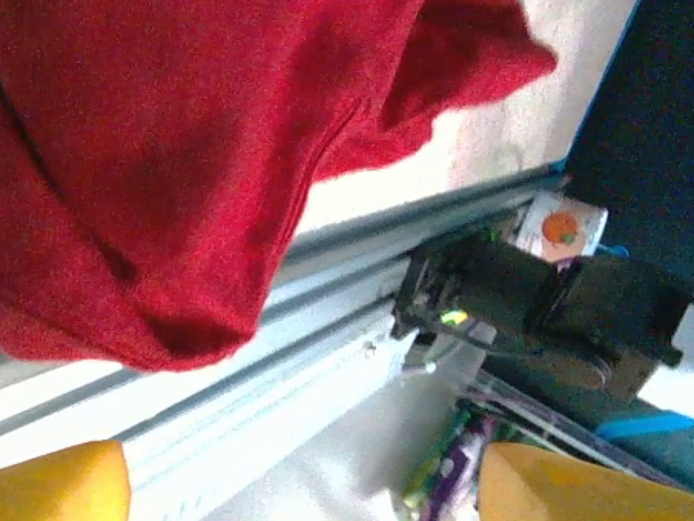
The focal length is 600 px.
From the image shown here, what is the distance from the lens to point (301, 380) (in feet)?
1.03

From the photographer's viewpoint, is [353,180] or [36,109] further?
[353,180]

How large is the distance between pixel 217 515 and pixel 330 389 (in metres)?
0.10

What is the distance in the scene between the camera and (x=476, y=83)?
21.1 cm

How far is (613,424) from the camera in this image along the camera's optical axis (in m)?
0.73

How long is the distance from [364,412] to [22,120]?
0.39 metres

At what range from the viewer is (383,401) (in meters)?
0.48

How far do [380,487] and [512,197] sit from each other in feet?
1.10

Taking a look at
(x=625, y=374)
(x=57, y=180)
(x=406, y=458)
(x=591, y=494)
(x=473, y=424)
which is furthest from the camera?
(x=473, y=424)

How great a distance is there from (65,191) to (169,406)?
142 mm

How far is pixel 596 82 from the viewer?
602 millimetres

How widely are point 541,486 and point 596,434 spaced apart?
740mm

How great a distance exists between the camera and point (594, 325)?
38.4 cm

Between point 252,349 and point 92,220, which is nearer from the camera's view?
point 92,220

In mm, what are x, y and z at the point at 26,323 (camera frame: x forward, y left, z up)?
(100, 56, -11)

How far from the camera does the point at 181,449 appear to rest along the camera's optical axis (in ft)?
0.80

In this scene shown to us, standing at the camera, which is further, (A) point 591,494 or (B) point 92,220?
(B) point 92,220

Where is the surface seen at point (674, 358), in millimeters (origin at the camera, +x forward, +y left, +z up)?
(368, -192, -58)

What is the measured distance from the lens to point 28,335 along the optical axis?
0.10 meters

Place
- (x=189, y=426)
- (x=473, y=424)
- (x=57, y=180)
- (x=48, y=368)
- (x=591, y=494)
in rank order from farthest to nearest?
(x=473, y=424) > (x=189, y=426) > (x=48, y=368) > (x=57, y=180) > (x=591, y=494)

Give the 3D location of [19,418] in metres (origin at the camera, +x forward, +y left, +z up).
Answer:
(0.161, 0.093, -0.045)

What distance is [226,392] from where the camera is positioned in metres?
0.26

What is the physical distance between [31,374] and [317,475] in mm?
306
